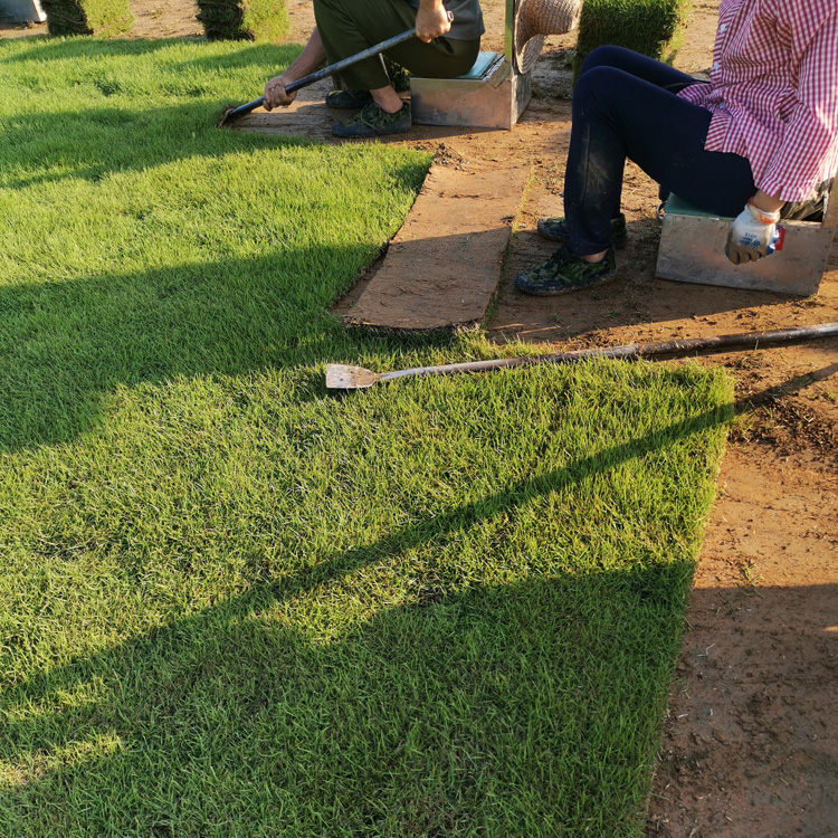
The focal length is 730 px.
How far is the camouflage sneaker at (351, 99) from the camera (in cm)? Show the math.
Edges: (325, 99), (371, 99)
Actual span across the view ~ 36.3 cm
Apparent span = 371 - 325 = 46 px
Distance from the camera = focal length * actual span / apparent span = 730 * 36.3 / 46 = 576.1 cm
